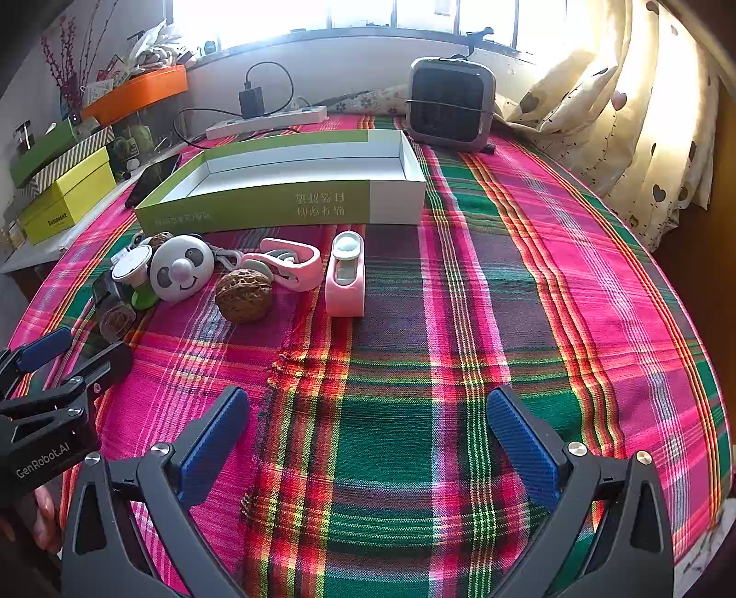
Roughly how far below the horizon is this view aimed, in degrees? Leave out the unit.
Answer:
47
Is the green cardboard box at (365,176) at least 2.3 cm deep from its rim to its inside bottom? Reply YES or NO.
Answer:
YES.
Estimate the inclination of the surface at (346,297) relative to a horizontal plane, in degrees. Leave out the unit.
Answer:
67
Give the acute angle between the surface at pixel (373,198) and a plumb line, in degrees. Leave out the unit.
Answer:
0
